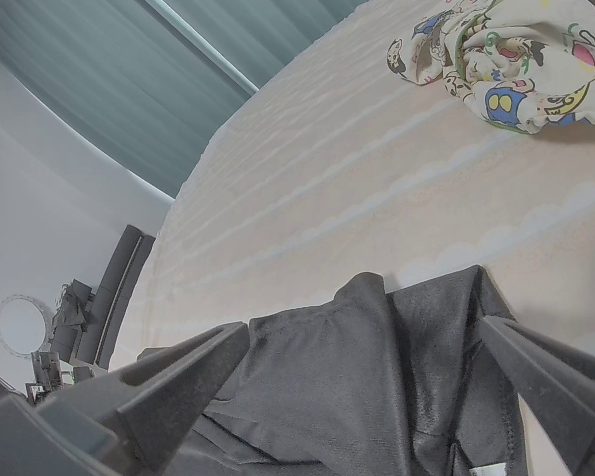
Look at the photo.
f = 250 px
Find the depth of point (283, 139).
The camera is 0.468 meters from point (283, 139).
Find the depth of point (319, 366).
The camera is 0.164 meters from point (319, 366).
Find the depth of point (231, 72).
The camera is 1.377 meters from point (231, 72).
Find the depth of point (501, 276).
The camera is 0.112 meters from point (501, 276).
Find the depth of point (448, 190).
The camera is 0.159 meters from point (448, 190).
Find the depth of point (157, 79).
The camera is 1.480 meters from point (157, 79).
